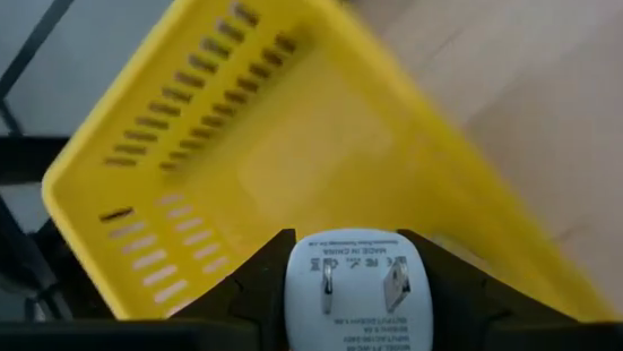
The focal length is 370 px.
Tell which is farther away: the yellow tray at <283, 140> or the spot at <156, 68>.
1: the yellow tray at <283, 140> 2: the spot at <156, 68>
1
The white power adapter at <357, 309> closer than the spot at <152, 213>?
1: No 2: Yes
2
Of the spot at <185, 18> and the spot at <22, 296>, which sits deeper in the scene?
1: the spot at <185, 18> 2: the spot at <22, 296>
2
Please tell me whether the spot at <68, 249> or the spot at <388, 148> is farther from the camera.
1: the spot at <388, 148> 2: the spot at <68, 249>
2
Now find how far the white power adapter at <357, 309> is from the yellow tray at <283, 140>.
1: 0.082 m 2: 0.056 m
1
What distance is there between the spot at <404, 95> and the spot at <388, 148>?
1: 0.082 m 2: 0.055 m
2
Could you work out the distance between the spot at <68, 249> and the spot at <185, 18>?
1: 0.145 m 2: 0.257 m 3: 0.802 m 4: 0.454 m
1
